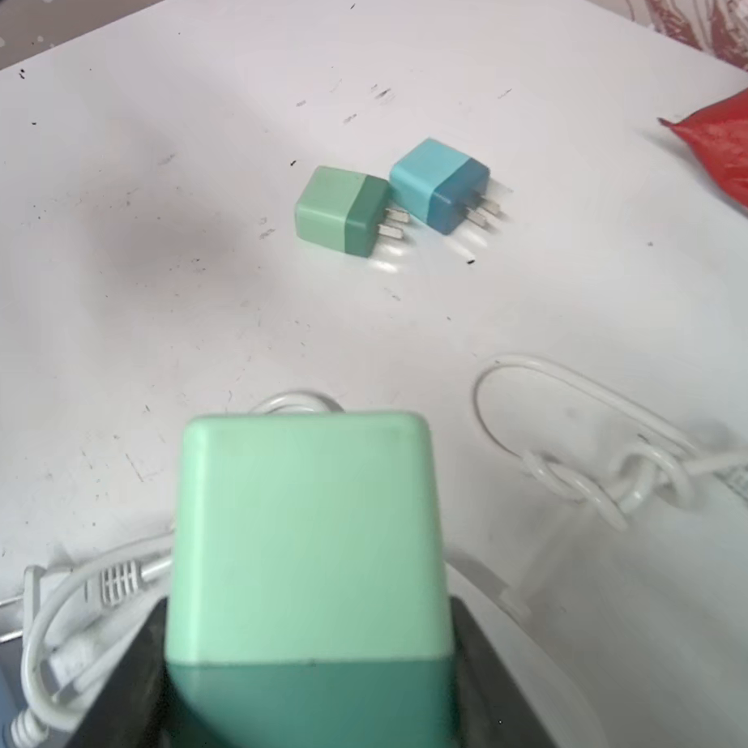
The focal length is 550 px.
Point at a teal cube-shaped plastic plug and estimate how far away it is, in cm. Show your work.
Pixel: (309, 629)
Edges: (170, 598), (446, 592)
Apparent size = sqrt((446 - 170)^2 + (598 - 592)^2) = 276 px
Actual size ≈ 3.9 cm
Depth = focal length * actual size / apparent size = 550 * 3.9 / 276 = 7.8 cm
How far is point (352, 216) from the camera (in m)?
0.300
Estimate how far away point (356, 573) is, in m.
0.077
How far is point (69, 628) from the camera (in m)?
0.206
